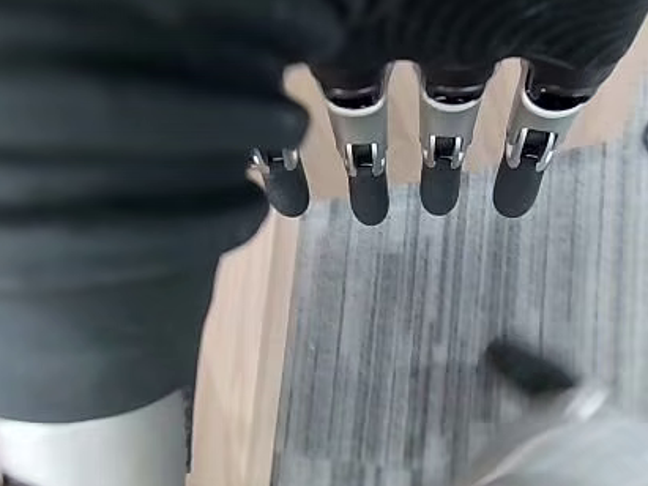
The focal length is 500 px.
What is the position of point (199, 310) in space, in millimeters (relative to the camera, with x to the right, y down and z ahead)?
(-16, 9, 65)

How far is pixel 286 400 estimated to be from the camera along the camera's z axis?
2.261ft

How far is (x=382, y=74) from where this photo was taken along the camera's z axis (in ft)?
0.408

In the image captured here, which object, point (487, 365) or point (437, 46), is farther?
point (487, 365)

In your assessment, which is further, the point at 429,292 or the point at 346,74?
the point at 429,292

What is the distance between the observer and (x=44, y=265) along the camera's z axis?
5.0 cm

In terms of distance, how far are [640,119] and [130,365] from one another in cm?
72.2

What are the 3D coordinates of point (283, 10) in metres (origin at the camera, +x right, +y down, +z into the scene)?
(-0.004, -0.024, 0.057)

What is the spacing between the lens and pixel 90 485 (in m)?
0.060

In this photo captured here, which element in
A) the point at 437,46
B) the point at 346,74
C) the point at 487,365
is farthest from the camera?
the point at 487,365

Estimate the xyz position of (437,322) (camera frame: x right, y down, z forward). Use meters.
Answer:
(0.151, 0.105, 0.645)

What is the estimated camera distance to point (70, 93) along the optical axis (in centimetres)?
4.7

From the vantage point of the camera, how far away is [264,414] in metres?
0.653

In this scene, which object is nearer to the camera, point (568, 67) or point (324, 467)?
point (568, 67)

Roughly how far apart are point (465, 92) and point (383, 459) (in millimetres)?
575

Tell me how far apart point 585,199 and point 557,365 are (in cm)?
21.0

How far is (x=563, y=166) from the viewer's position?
64.8 centimetres

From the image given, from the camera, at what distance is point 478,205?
67.8 cm

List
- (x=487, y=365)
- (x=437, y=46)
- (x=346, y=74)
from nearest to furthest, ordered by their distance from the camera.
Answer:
1. (x=437, y=46)
2. (x=346, y=74)
3. (x=487, y=365)

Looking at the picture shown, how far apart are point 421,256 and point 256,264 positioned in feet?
0.751

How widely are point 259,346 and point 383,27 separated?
61.4cm

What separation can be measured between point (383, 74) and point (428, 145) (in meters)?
0.044

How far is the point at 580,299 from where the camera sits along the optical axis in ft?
1.919
